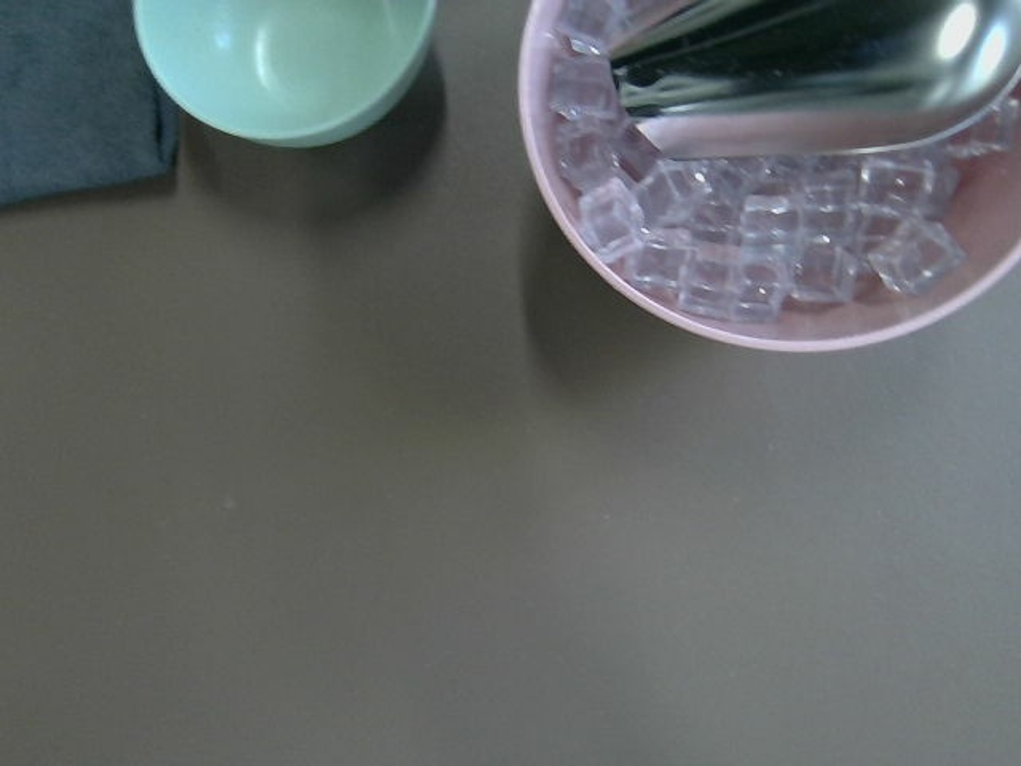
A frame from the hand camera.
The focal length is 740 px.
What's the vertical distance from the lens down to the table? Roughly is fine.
Approx. 36 centimetres
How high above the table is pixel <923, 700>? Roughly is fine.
Approx. 0 centimetres
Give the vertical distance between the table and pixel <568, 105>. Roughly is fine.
Approx. 6 centimetres
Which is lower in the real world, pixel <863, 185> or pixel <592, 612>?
Pixel <592, 612>
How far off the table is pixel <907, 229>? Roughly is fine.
Approx. 6 centimetres
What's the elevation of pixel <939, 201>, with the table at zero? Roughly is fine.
Approx. 6 centimetres
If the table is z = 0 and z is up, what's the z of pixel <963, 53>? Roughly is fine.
Approx. 10 centimetres
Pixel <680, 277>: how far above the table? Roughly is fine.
Approx. 5 centimetres
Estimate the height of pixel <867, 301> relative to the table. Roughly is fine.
Approx. 5 centimetres
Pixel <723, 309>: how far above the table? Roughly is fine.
Approx. 5 centimetres
